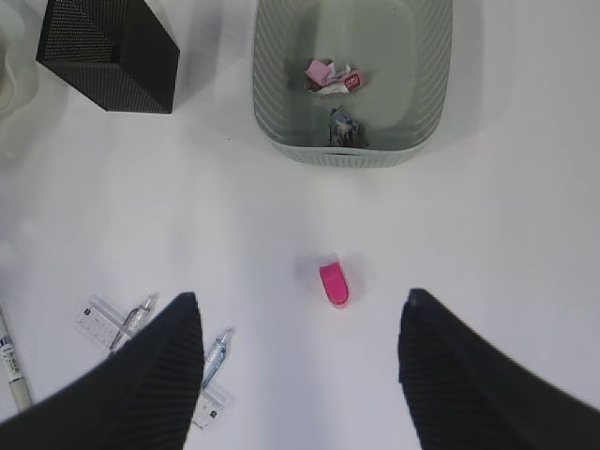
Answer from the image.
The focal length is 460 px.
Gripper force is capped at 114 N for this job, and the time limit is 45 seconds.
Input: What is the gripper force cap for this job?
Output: 114 N
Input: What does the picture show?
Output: It shows a robot gripper's view of a pale tabletop with a bin, a dark box-like container and some small scattered objects.
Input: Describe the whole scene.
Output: A pale surface is seen from above, with a grey-green bin holding a few small items near the top and a dark box-like object to its left. A small bright pink object lies near the middle, and several slim items are scattered at the lower left. Two dark gripper fingers reach in from the bottom edge.
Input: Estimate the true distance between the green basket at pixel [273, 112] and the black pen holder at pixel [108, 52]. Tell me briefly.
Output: About 7.5 inches, straight-line.
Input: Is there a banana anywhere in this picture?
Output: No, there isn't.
